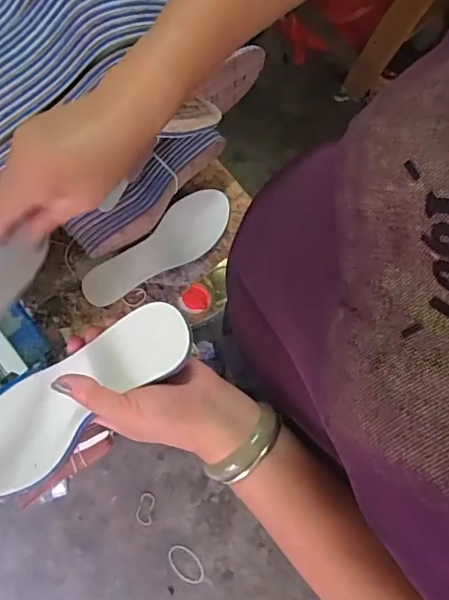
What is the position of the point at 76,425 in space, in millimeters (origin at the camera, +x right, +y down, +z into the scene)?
(-126, 102, 404)

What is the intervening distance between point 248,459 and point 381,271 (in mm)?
201

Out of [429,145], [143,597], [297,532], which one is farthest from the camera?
[143,597]

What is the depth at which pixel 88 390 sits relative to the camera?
0.360 m

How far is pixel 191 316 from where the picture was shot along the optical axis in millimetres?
1054

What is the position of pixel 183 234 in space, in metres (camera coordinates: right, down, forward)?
(-0.064, -0.097, 0.686)

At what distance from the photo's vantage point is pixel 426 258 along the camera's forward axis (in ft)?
0.679

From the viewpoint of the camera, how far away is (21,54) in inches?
16.67

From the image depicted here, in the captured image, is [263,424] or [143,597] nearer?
[263,424]

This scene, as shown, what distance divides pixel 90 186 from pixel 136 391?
155mm

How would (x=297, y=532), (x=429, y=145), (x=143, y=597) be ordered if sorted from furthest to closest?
(x=143, y=597), (x=297, y=532), (x=429, y=145)

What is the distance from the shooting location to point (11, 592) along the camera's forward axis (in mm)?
1261

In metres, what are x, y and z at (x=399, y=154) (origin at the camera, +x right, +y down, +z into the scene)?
(0.070, -0.062, 0.211)

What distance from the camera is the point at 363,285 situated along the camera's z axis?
9.16 inches

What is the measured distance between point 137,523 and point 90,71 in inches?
46.55

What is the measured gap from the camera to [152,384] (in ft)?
1.210

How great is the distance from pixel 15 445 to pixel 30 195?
0.225m

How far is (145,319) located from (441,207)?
0.234 metres

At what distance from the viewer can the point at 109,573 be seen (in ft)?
4.245

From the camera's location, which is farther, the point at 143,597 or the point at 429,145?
the point at 143,597

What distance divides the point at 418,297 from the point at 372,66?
1.330 m

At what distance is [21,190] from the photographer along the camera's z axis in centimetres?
29.7
